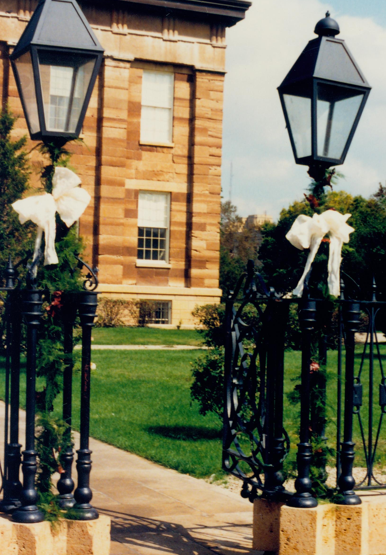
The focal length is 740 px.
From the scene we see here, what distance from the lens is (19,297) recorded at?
176 inches

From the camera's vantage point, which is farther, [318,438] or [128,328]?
[128,328]

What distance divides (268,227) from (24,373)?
749 inches

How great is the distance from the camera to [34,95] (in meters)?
4.36

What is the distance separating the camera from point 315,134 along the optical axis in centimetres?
465

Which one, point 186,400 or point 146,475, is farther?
point 186,400

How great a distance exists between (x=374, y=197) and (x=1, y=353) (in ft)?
50.6

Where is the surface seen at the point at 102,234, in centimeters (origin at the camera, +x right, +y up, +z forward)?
(-295, 140, 2410)

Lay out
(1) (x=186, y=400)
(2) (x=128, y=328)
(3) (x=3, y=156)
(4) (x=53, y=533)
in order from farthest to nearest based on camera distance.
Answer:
1. (2) (x=128, y=328)
2. (3) (x=3, y=156)
3. (1) (x=186, y=400)
4. (4) (x=53, y=533)

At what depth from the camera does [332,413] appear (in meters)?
5.07

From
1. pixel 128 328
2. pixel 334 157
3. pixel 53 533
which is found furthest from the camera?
pixel 128 328

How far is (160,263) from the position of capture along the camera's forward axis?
25.2m

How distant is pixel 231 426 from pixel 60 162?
7.23 ft

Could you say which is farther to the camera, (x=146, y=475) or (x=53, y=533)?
(x=146, y=475)

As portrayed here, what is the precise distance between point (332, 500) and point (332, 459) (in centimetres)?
228

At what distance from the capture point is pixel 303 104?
474 cm

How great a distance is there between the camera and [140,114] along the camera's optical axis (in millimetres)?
24719

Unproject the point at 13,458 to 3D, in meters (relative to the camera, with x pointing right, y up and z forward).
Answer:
(-1.05, -1.06, 4.39)

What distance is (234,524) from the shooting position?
18.5ft

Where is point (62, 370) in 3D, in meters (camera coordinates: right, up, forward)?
(-0.77, -0.55, 4.41)

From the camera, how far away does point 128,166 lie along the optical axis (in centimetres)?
2467

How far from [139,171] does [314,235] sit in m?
20.7

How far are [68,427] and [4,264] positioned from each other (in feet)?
40.0
